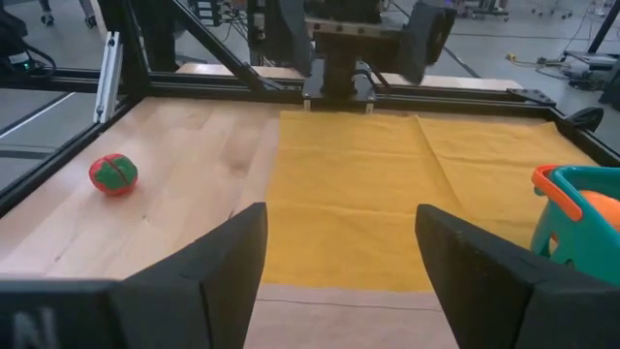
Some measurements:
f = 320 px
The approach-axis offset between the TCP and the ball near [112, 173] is 21.0 cm.
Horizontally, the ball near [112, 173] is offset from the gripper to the left.
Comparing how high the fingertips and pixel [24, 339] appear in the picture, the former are higher.
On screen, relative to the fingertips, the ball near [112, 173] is higher.
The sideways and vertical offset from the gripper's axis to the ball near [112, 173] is 21.6 cm left and 6.0 cm down.
